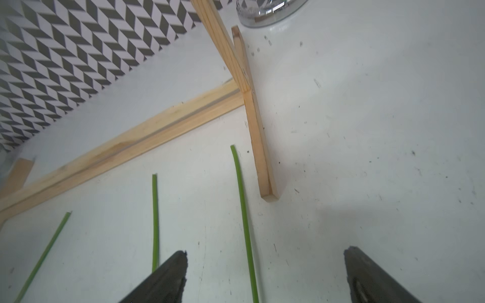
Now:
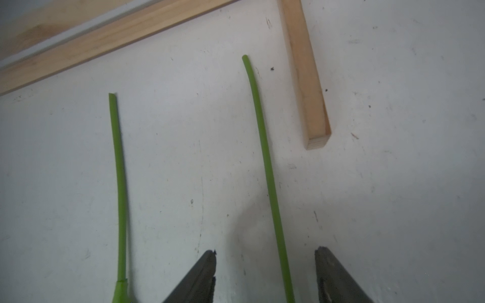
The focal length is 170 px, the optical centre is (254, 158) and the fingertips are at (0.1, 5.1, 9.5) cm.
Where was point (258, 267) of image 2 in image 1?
[239, 288]
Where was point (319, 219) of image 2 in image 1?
[277, 249]
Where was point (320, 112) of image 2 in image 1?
[266, 181]
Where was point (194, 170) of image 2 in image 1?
[201, 221]
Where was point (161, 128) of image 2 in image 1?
[182, 194]
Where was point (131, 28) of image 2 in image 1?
[168, 134]
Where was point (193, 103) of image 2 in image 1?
[202, 177]
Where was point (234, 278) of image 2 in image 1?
[224, 297]
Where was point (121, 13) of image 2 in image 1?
[163, 128]
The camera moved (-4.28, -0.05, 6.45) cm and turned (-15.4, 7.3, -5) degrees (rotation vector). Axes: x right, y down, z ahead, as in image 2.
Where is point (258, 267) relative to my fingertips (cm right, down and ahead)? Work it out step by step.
Same point in image 1: (239, 288)
Lens distortion: small
Without the rotation = (239, 288) rotated by (15.4, -7.3, 5) degrees = (212, 226)
Disparity in x = 212 − 258 = -46 px
Pixels from centre = 212 − 254 = -42 px
Depth = (focal length × move right − pixels from centre × move ahead) ÷ disparity = (170 × (-4.28) − (-42) × 6.45) ÷ (-46) = (-727.6 − (-270.9)) ÷ (-46) = -456.7 ÷ (-46) = 9.9 cm
Right of the camera ≈ 0.2 cm
Down from the camera ≈ 6.0 cm
From the fingertips = (right, down, depth) − fingertips = (0.2, 6.0, 9.9) − (0.1, 5.1, 9.5) = (0.1, 0.9, 0.4) cm
Between the fingers? yes
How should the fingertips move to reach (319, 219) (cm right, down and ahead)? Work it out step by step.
Same point in image 1: (277, 249)
Lens distortion: small
Without the rotation = (277, 249) rotated by (15.4, -7.3, 5) degrees = (249, 197)
Disparity in x = 249 − 319 = -70 px
Pixels from centre = 249 − 254 = -5 px
Depth = (focal length × move right − pixels from centre × move ahead) ÷ disparity = (170 × (-4.28) − (-5) × 6.45) ÷ (-70) = (-727.6 − (-32.25)) ÷ (-70) = -695.35 ÷ (-70) = 9.9 cm
Right of the camera ≈ 3.8 cm
Down from the camera ≈ 3.3 cm
From the fingertips = (right, down, depth) − fingertips = (3.8, 3.3, 9.9) − (0.1, 5.1, 9.5) = (3.7, -1.8, 0.4) cm
Between the fingers? maybe
